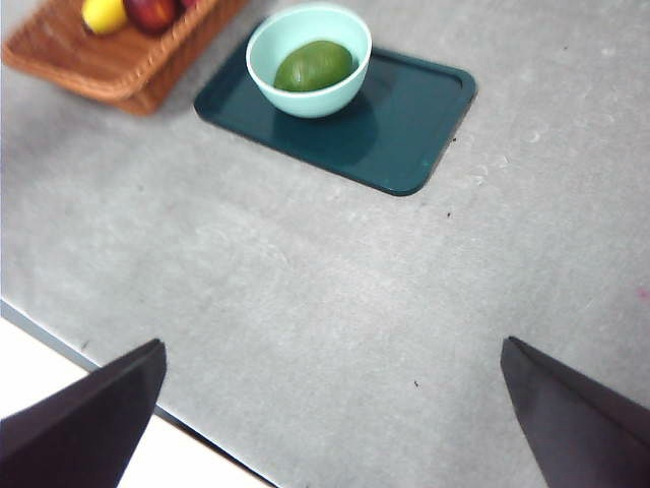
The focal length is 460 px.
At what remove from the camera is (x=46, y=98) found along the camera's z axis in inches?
20.83

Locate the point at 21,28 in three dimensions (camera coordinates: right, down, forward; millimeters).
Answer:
(-338, -232, 495)

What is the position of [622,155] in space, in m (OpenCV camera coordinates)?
(0.259, -0.079, 0.412)

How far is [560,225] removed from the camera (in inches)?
15.23

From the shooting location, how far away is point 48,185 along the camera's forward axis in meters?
0.468

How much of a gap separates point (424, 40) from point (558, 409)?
490 mm

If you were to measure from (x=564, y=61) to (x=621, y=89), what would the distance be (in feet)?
0.205

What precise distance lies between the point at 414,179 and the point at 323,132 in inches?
4.23

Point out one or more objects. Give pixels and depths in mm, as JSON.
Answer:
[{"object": "tray", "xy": [406, 121], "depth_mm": 454}, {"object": "bowl", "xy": [267, 46], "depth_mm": 452}, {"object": "avocado", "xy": [312, 65], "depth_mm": 432}]

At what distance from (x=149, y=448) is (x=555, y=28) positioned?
1.825 feet

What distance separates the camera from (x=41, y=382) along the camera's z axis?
372mm

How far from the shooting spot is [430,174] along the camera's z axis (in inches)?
16.63

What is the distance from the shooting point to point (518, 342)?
118mm

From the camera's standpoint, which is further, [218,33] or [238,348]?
[218,33]

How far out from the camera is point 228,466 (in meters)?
0.328

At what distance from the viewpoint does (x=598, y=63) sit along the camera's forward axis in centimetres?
46.5

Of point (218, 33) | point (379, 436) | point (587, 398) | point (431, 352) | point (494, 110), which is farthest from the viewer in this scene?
point (218, 33)

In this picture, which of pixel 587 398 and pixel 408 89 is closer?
pixel 587 398
